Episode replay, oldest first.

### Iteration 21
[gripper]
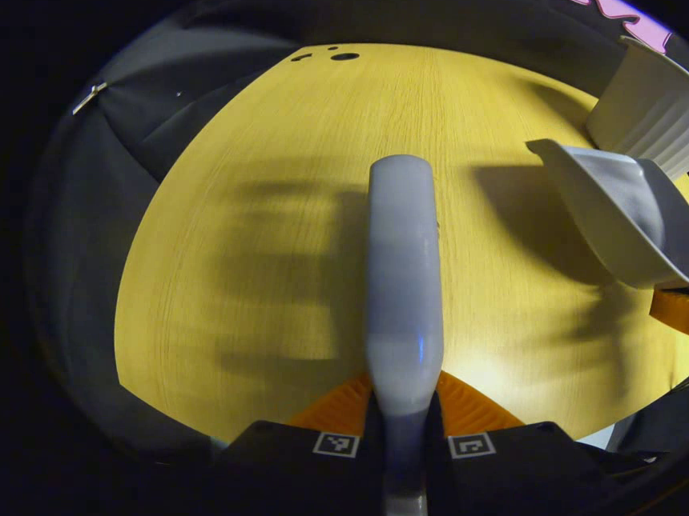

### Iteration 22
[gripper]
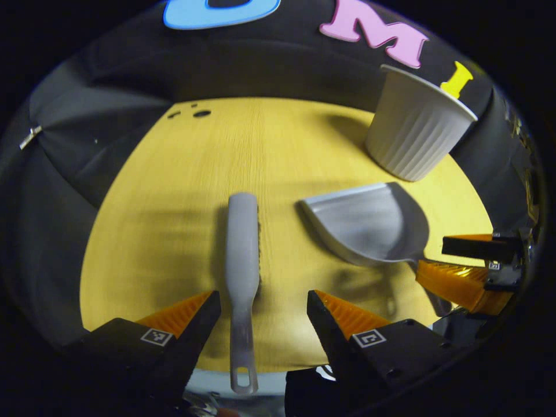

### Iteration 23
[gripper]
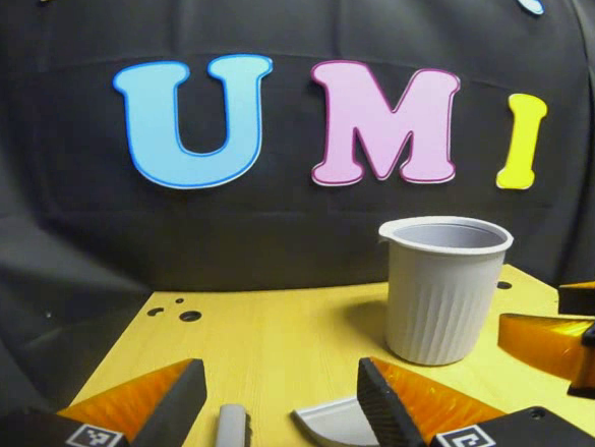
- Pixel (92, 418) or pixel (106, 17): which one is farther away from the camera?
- pixel (106, 17)
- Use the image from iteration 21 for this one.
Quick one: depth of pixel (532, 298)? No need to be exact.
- roughly 145 mm
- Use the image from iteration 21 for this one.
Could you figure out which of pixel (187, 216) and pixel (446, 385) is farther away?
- pixel (187, 216)
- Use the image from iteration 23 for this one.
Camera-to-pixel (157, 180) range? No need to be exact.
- roughly 424 mm
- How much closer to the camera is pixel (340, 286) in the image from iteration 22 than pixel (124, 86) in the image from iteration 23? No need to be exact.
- 185 mm
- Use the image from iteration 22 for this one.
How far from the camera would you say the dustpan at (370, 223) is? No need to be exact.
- roughly 228 mm
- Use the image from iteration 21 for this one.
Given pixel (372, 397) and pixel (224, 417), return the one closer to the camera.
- pixel (372, 397)
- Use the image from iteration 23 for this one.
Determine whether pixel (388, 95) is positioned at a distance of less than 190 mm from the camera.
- no
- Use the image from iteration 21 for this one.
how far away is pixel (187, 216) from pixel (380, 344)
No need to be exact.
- roughly 220 mm
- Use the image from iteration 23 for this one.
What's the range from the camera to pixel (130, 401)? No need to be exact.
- roughly 87 mm
